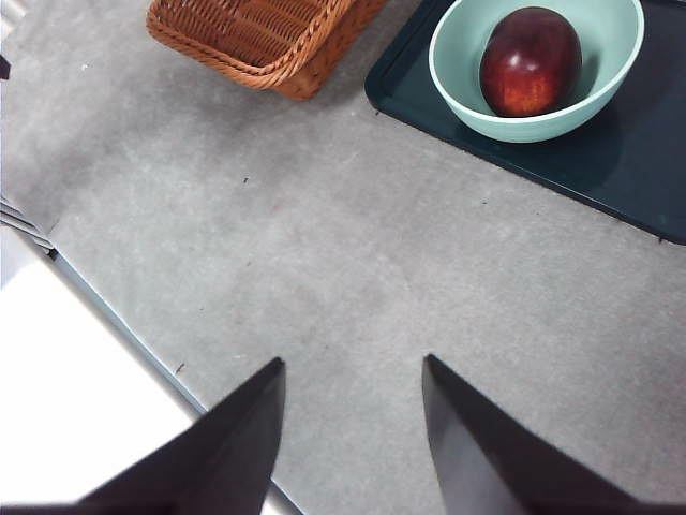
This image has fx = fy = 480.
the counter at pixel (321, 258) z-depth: 35.3 cm
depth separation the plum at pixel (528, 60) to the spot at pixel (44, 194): 21.2 cm
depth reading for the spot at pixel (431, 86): 37.3 cm
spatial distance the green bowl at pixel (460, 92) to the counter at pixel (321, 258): 14.8 cm
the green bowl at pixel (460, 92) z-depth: 32.0 cm
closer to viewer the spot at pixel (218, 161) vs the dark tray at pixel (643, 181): the dark tray at pixel (643, 181)
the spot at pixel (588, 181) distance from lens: 30.2 cm
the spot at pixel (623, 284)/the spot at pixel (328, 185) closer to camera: the spot at pixel (623, 284)
